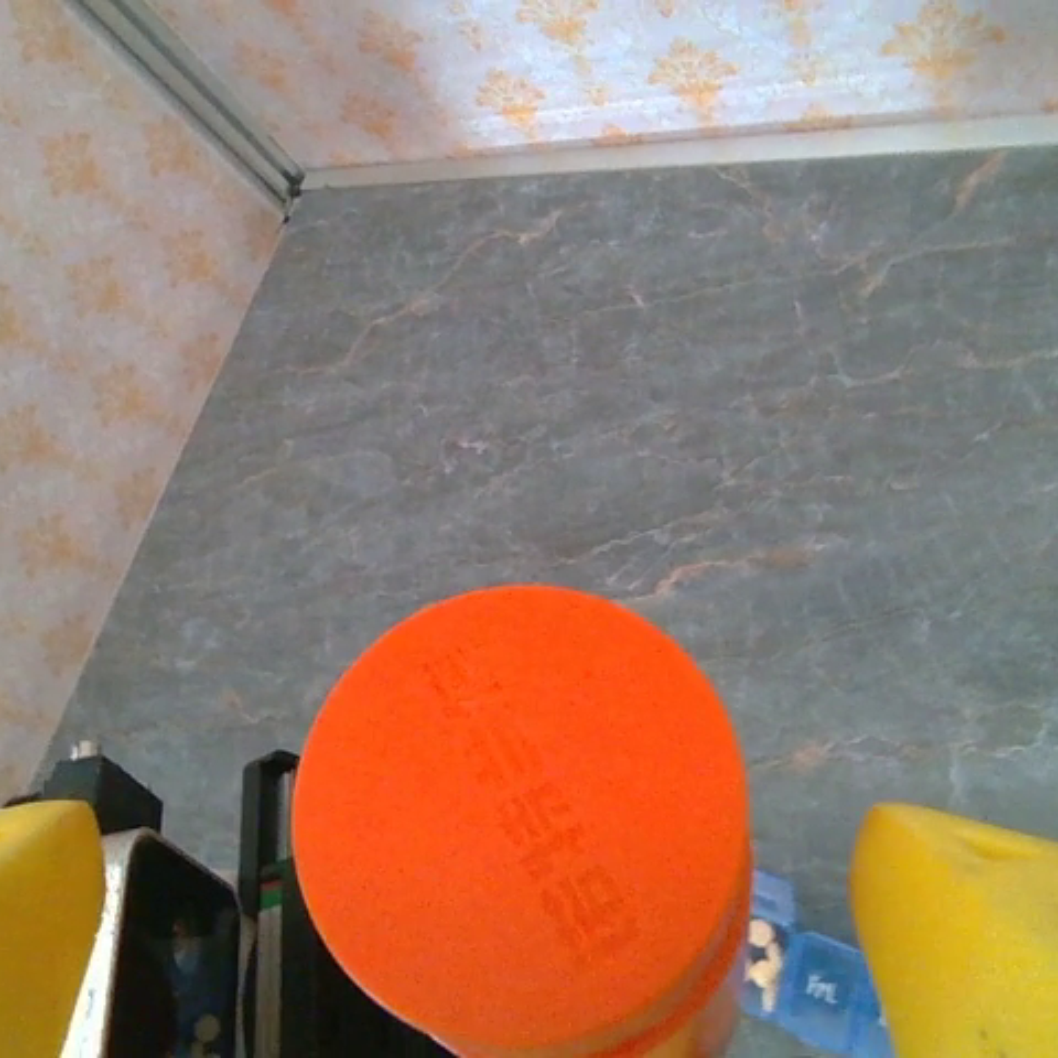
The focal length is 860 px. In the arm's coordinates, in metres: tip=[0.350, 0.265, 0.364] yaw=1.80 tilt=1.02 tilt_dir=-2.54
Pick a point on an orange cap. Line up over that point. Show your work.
Orange cap: pixel (523, 858)
Where the gripper would land: (479, 845)
Offset right in the image ≈ 0.008 m
Offset up in the image ≈ -0.002 m
Image right, in the arm's axes = (cos(yaw), sin(yaw)) = (cos(1.80), sin(1.80)) = (-0.227, 0.974)
Image up, in the arm's axes = (-sin(yaw), cos(yaw)) = (-0.974, -0.227)
Move = offset right × image right + offset up × image up = 0.008 × (-0.227, 0.974) + (-0.002) × (-0.974, -0.227) = (0.000, 0.008) m
Goal = tip + move = (0.350, 0.265) + (0.000, 0.008) = (0.350, 0.273) m
Distance to move = √(0.000² + 0.008²) = 0.008 m
Lined up before moving (within 0.02 m)? 0.008 < 0.02, so yes
